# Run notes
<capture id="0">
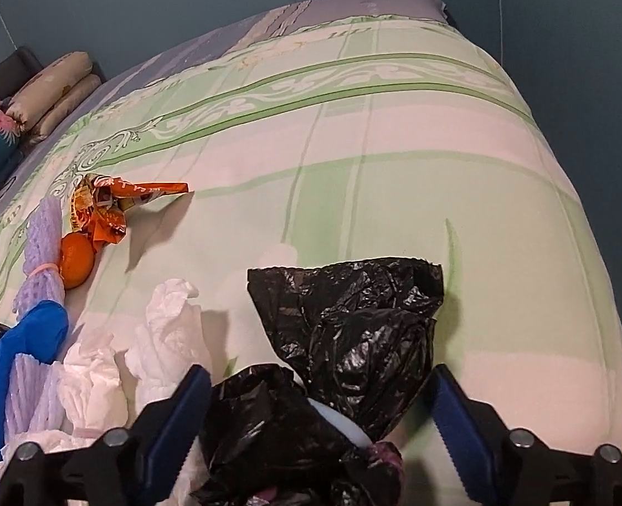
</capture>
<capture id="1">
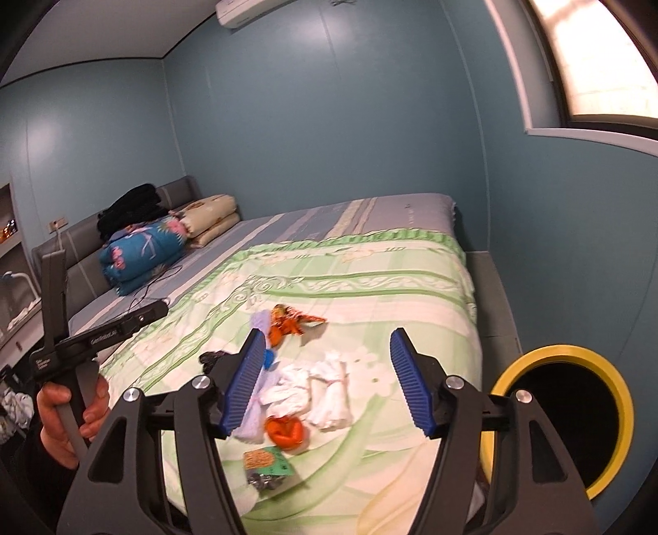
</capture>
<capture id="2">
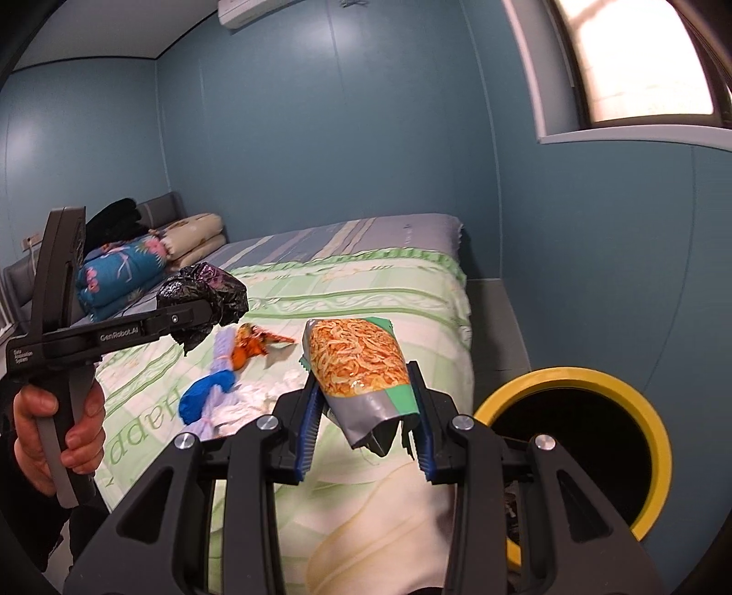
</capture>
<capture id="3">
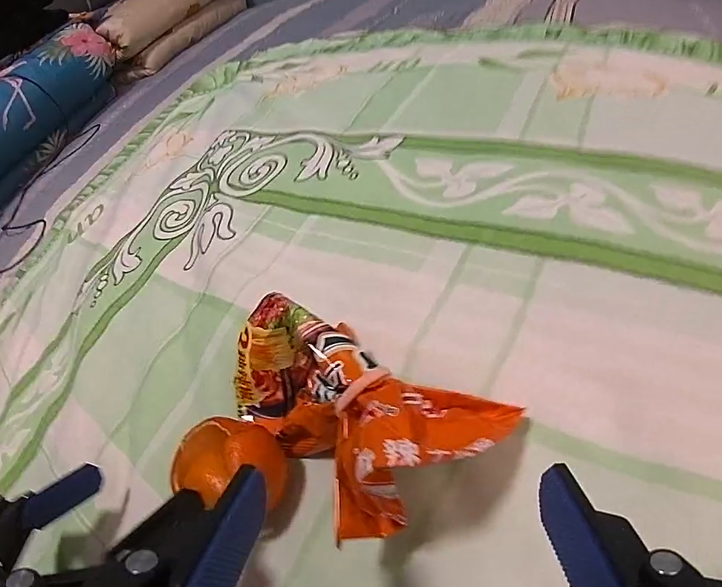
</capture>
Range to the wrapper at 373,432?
In camera coordinates, the wrapper at 373,432 has a depth of 146 millimeters.
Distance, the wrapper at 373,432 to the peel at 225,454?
As the crow flies, the wrapper at 373,432 to the peel at 225,454 is 83 millimeters.
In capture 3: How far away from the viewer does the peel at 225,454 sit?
The peel at 225,454 appears at a camera distance of 190 millimeters.
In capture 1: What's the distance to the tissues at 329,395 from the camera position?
The tissues at 329,395 appear at a camera distance of 345 millimeters.
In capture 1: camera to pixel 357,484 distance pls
The estimated depth of pixel 357,484 from the camera is 228 millimeters.
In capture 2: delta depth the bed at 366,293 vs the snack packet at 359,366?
Compared with the snack packet at 359,366, the bed at 366,293 is farther from the lens by 560 millimeters.
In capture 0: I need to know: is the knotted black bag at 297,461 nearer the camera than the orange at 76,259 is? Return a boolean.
True
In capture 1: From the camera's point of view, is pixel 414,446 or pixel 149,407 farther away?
Of pixel 149,407 and pixel 414,446, the one sitting further away is pixel 414,446.
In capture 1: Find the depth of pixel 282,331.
The camera's distance to pixel 282,331 comes out to 564 millimeters.
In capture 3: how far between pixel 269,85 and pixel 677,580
Pixel 269,85 and pixel 677,580 are 632 millimeters apart.
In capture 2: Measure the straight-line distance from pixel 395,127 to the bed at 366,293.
The distance separating pixel 395,127 and the bed at 366,293 is roughly 1316 millimeters.
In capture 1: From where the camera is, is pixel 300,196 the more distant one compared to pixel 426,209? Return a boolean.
True
